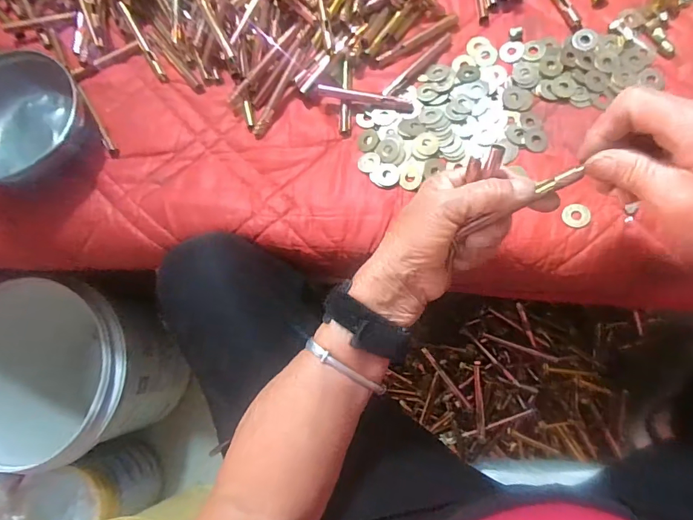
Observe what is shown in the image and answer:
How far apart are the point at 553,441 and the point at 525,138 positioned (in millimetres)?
471

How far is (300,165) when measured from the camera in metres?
0.414

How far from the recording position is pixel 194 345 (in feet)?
1.158

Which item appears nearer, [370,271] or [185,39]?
[370,271]

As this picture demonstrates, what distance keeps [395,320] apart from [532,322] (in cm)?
35.8

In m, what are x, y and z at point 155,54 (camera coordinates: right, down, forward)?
(-0.195, -0.209, 0.450)

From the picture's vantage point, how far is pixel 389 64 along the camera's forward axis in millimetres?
420

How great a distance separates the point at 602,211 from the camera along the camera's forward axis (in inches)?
14.14

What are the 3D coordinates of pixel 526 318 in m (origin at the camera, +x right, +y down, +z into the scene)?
(0.247, 0.080, 0.581)

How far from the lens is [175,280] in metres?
0.346

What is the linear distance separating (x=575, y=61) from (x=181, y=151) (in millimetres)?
382

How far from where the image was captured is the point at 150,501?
77.6cm

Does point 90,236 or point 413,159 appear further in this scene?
point 90,236

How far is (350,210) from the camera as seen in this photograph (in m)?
0.390

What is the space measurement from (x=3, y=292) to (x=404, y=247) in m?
0.776

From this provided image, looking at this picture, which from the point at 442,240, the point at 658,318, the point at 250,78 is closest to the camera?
the point at 442,240

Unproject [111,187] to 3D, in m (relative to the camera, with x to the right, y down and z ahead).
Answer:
(-0.230, -0.070, 0.429)

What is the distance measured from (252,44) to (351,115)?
12.1cm

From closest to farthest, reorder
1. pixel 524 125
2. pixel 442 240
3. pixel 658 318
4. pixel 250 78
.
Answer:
pixel 442 240
pixel 524 125
pixel 250 78
pixel 658 318

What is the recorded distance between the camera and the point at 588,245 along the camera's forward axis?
0.360 m

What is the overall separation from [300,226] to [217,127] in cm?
13.8

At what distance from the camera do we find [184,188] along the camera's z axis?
1.387 ft
